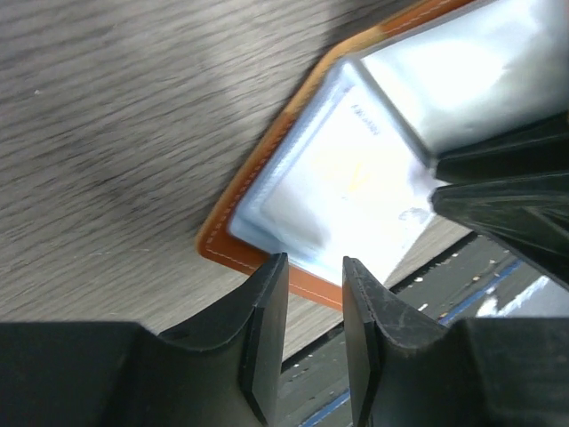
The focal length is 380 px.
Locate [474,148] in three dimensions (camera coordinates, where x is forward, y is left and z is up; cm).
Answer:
(15.7, -8.1, 2.8)

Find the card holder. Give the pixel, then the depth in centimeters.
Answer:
(220, 242), 13.7 centimeters

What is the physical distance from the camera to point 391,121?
0.14m

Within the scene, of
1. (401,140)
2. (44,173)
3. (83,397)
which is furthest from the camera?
(401,140)

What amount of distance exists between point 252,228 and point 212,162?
1.04 inches

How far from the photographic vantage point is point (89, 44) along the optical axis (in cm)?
10.0

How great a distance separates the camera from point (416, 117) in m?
0.15

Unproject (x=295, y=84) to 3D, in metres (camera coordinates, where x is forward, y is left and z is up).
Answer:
(0.130, -0.004, 0.044)

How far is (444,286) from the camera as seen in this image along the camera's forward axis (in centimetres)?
24.9

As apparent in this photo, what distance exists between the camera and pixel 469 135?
15.5cm

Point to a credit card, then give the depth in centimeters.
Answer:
(334, 182), 14.4 centimeters

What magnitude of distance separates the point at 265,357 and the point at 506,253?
25.1 cm

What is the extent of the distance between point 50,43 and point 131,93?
0.067 ft

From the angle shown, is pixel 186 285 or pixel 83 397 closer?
pixel 83 397

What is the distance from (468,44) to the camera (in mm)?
124

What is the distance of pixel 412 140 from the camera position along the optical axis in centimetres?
15.3

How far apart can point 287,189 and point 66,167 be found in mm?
66

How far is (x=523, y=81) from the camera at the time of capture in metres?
0.13

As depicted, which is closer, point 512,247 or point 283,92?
point 283,92
